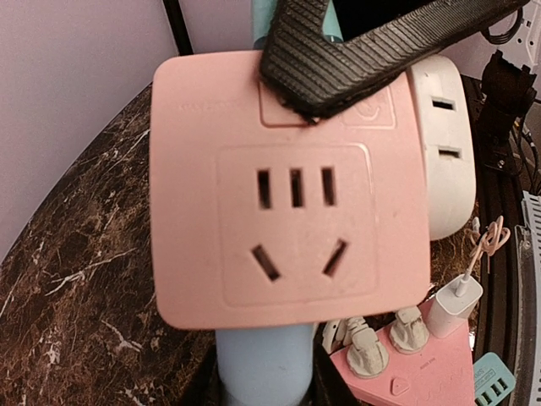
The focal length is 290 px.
(1) I'm trying to figure out if pixel (232,151) or pixel (174,338) is closer to the camera. Which?
Solution: Pixel (232,151)
(2) From where this photo was taken, how far away is pixel (252,304), in cm? A rough figure will do. Spell it out.
Solution: Five centimetres
(3) please estimate depth for pixel (147,355)
I need it in cm. A rough figure will do. Spell it out.
Solution: Twenty-seven centimetres
(4) Which one's further back, pixel (144,236) or pixel (57,125)?
Solution: Pixel (57,125)
